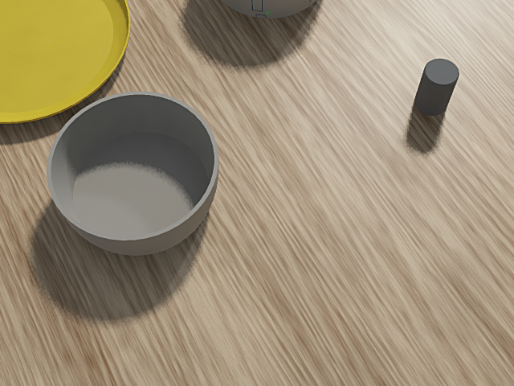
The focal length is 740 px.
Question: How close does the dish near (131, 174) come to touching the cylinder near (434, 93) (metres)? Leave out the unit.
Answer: 0.122

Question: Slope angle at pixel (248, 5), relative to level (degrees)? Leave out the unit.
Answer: 83

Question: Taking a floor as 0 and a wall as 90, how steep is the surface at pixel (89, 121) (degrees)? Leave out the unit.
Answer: 85

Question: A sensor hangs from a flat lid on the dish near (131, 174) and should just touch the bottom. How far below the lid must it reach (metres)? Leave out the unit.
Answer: 0.030

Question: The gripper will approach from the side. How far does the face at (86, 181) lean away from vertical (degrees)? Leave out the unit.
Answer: 90

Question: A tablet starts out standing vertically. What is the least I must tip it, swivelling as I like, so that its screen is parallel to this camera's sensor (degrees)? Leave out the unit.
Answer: 62

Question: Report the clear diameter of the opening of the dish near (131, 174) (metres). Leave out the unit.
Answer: 0.085

